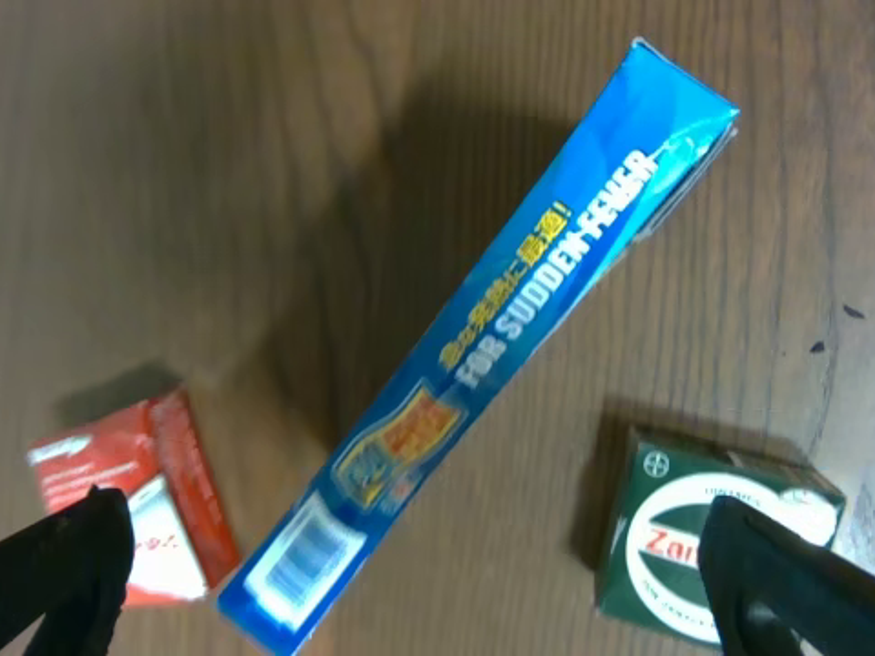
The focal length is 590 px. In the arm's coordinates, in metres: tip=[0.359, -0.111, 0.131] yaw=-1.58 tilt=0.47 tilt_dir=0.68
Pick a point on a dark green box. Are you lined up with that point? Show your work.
Dark green box: at (682, 471)
Going straight down, the gripper lands at: (529, 392)
Gap right in the image ≈ 0.052 m
Gap up in the image ≈ -0.019 m
Image right, in the arm's axes = (cos(yaw), sin(yaw)) = (cos(-1.58), sin(-1.58)) = (-0.009, -1.000)
Image up, in the arm's axes = (-sin(yaw), cos(yaw)) = (1.000, -0.009)
Move = gap right * image right + gap up * image up = 0.052 * (-0.009, -1.000) + (-0.019) * (1.000, -0.009) = (-0.019, -0.052) m
New position = tip + move = (0.359, -0.111) + (-0.019, -0.052) = (0.340, -0.163) m
Length of the move = sqrt((-0.019)^2 + (-0.052)^2) = 0.055 m
Lined up (within 0.02 m)? 0.055 >= 0.02, so no
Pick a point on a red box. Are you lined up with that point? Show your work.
Red box: at (132, 452)
Going straight down, the gripper lands at: (529, 392)
Gap right in the image ≈ -0.159 m
Gap up in the image ≈ -0.030 m
Image right, in the arm's axes = (cos(yaw), sin(yaw)) = (cos(-1.58), sin(-1.58)) = (-0.009, -1.000)
Image up, in the arm's axes = (-sin(yaw), cos(yaw)) = (1.000, -0.009)
Move = gap right * image right + gap up * image up = -0.159 * (-0.009, -1.000) + (-0.030) * (1.000, -0.009) = (-0.029, 0.159) m
New position = tip + move = (0.359, -0.111) + (-0.029, 0.159) = (0.330, 0.048) m
Length of the move = sqrt((-0.029)^2 + 0.159^2) = 0.162 m
Lined up (within 0.02 m)? 0.162 >= 0.02, so no
